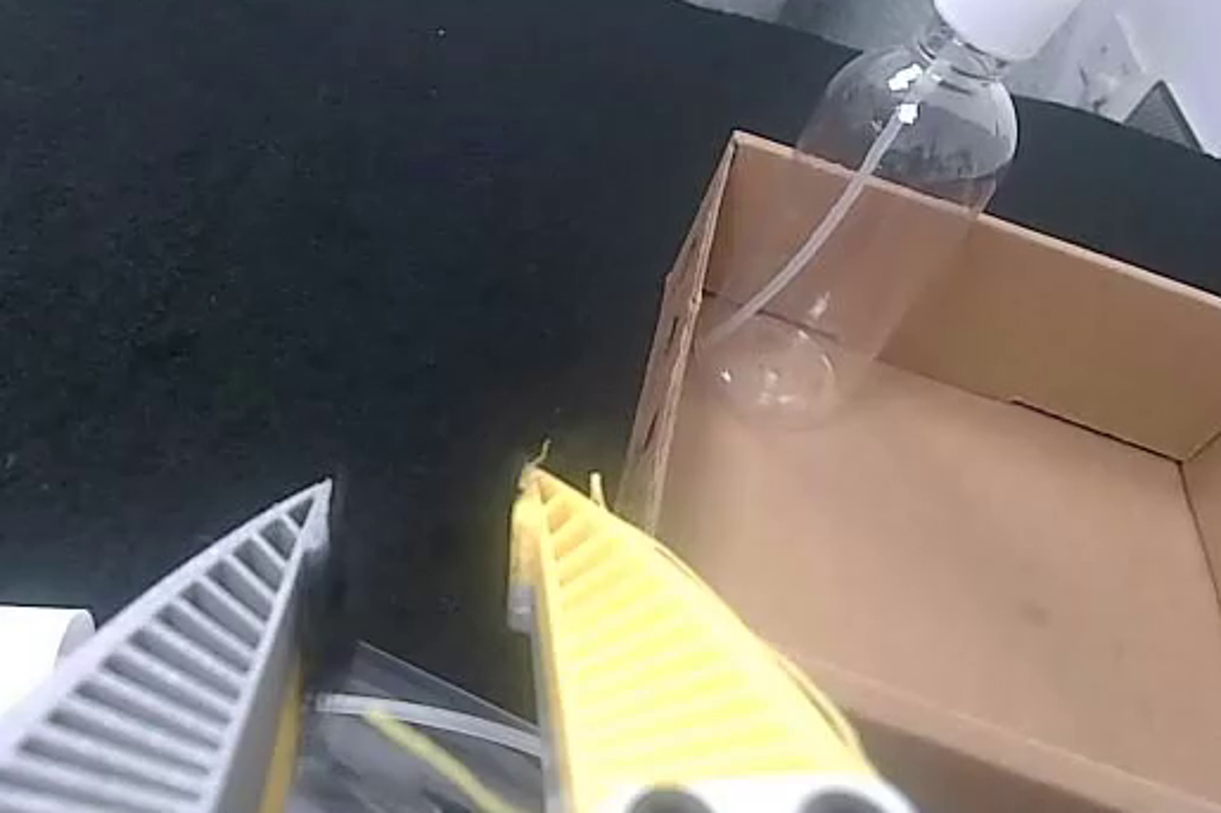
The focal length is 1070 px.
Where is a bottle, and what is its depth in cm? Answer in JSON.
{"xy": [906, 141], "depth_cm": 23.2}
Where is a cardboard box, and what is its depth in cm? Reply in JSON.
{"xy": [992, 555], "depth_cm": 26.9}
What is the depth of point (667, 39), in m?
0.436
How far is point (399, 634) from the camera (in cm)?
23.3
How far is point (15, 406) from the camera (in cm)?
25.8
